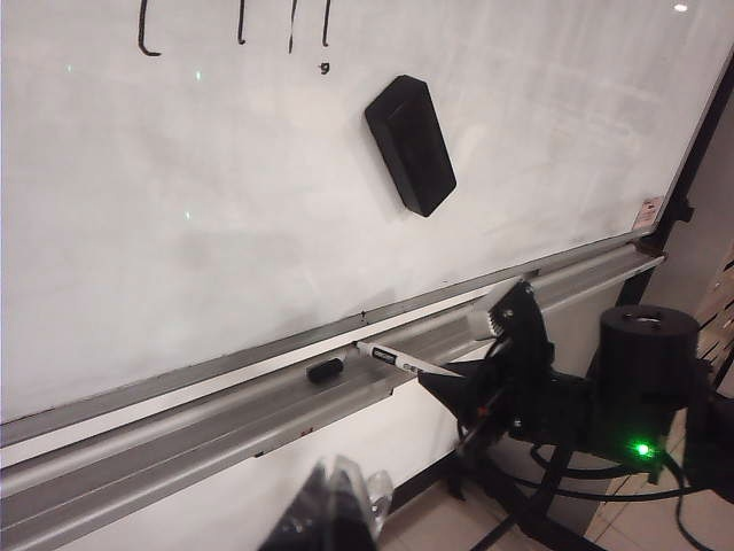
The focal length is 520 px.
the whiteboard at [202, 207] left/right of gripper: Left
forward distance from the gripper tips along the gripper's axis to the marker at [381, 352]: 35.2 cm
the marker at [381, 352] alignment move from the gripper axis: Right by 1.0 cm; down by 23.8 cm
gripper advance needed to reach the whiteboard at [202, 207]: 26.5 cm
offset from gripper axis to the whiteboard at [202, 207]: Left by 11.1 cm; down by 5.0 cm
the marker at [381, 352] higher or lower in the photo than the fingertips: Higher
